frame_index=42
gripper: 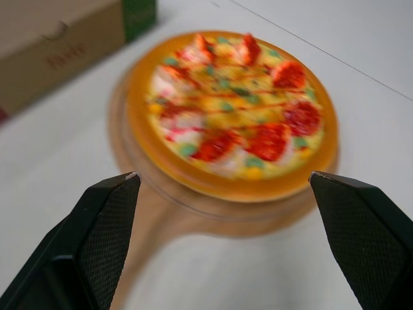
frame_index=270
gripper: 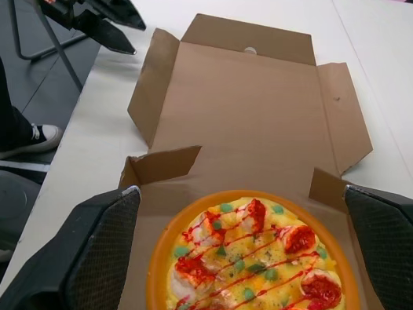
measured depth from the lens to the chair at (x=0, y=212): 402 mm
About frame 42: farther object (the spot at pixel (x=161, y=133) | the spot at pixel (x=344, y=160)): the spot at pixel (x=344, y=160)
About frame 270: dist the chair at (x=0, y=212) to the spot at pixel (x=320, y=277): 392 mm
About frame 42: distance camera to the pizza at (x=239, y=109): 194 mm
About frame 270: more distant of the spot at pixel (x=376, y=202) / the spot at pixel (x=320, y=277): the spot at pixel (x=320, y=277)
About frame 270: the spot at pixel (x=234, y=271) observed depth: 243 mm
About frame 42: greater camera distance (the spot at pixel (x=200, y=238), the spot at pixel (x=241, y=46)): the spot at pixel (x=241, y=46)
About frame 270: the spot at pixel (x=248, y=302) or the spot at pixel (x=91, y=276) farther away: the spot at pixel (x=248, y=302)
